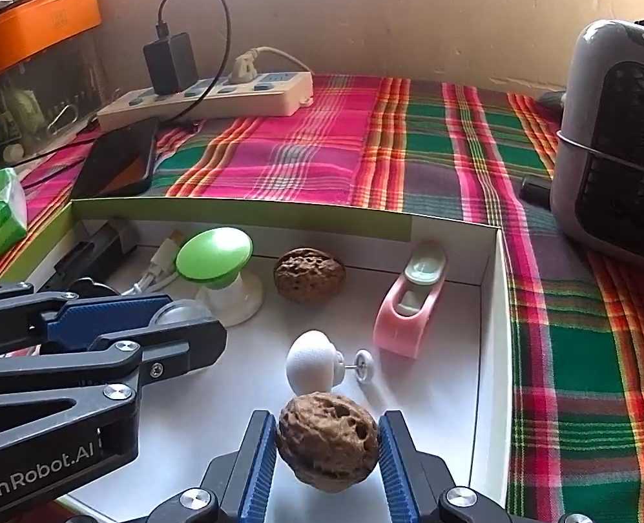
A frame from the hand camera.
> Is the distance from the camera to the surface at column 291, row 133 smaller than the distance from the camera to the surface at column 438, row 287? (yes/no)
no
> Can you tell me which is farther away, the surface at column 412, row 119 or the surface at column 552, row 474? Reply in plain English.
The surface at column 412, row 119, by depth.
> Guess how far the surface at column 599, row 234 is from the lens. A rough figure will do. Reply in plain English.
The depth is 176 millimetres.
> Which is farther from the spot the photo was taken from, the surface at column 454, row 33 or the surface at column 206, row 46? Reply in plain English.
The surface at column 206, row 46 is the more distant one.
